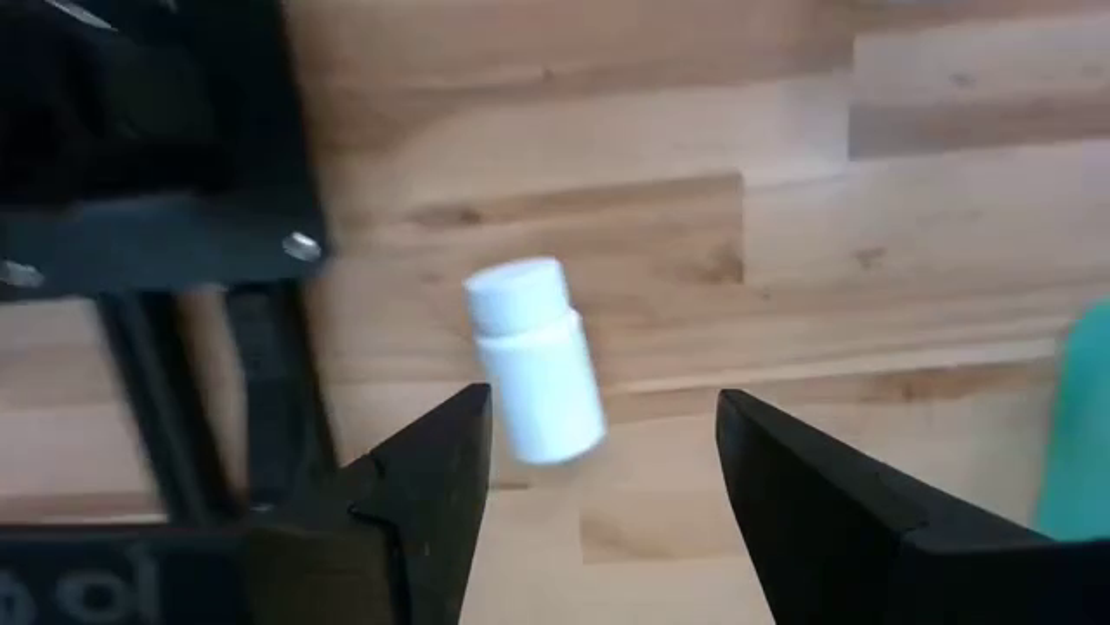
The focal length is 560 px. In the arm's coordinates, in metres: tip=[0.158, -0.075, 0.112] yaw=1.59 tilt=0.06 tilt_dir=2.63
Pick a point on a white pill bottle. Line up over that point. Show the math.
White pill bottle: pixel (529, 337)
Going straight down, the gripper lands at: (575, 273)
Gap right in the image ≈ -0.018 m
Gap up in the image ≈ -0.015 m
Image right, in the arm's axes = (cos(yaw), sin(yaw)) = (cos(1.59), sin(1.59)) = (-0.019, 1.000)
Image up, in the arm's axes = (-sin(yaw), cos(yaw)) = (-1.000, -0.019)
Move = gap right · image right + gap up · image up = -0.018 · (-0.019, 1.000) + (-0.015) · (-1.000, -0.019) = (0.015, -0.018) m
Goal = tip + move = (0.158, -0.075) + (0.015, -0.018) = (0.173, -0.093) m
Distance to move = √(0.015² + (-0.018)²) = 0.023 m
Already lined up (within 0.02 m)? 0.023 ≥ 0.02, so no
